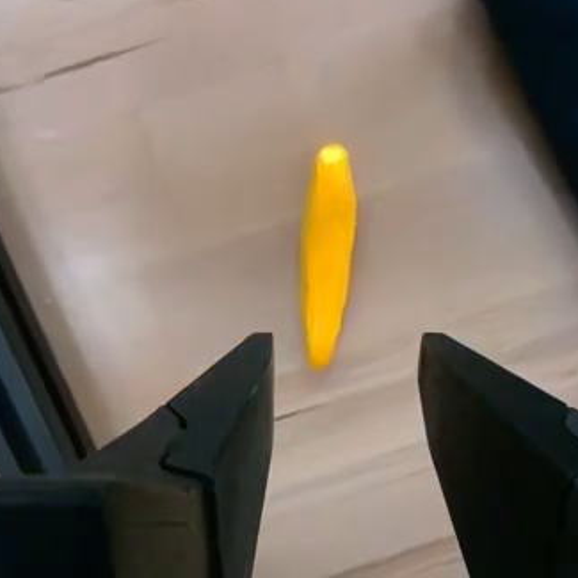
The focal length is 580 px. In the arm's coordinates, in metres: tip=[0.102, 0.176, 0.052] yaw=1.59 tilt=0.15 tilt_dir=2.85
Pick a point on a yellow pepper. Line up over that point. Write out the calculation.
Yellow pepper: at (329, 214)
Where the gripper would land: (329, 285)
Gap right in the picture ≈ -0.001 m
Gap up in the picture ≈ 0.021 m
Picture right, in the arm's axes = (cos(yaw), sin(yaw)) = (cos(1.59), sin(1.59)) = (-0.019, 1.000)
Picture up, in the arm's axes = (-sin(yaw), cos(yaw)) = (-1.000, -0.019)
Move = gap right · picture right + gap up · picture up = -0.001 · (-0.019, 1.000) + 0.021 · (-1.000, -0.019) = (-0.021, -0.001) m
Target = tip + move = (0.102, 0.176) + (-0.021, -0.001) = (0.081, 0.175) m
Length of the move = √((-0.021)² + (-0.001)²) = 0.021 m
Already lined up (within 0.02 m)? 0.021 ≥ 0.02, so no
